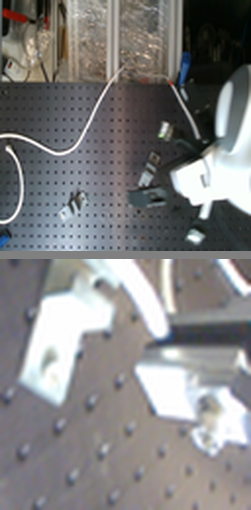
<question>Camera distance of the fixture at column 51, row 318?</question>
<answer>229 mm</answer>
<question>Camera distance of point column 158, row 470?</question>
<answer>299 mm</answer>
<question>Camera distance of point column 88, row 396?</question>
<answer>254 mm</answer>
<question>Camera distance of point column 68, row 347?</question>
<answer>238 mm</answer>
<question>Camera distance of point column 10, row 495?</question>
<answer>219 mm</answer>
